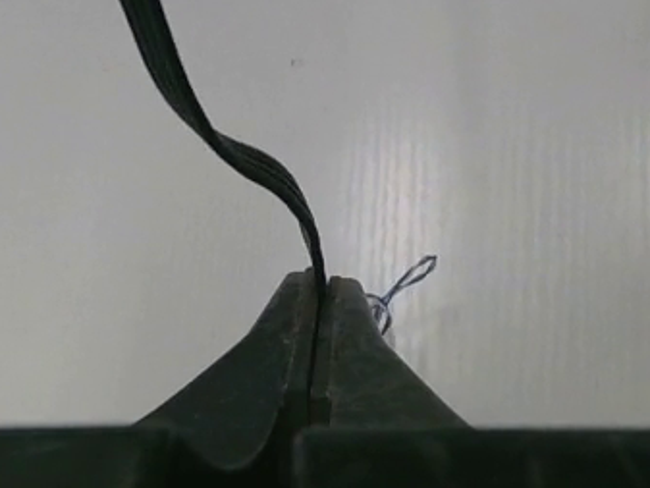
The point at (62, 373) is at a depth of 30.1 centimeters.
The vector from the point at (606, 479) to the point at (216, 272) has a length of 27.3 centimeters.
In the real scene, the point at (24, 54) and the point at (62, 373) are separated by 15.3 centimeters, point to point.
The range from the camera to the point at (274, 361) is 9.8 centimeters.
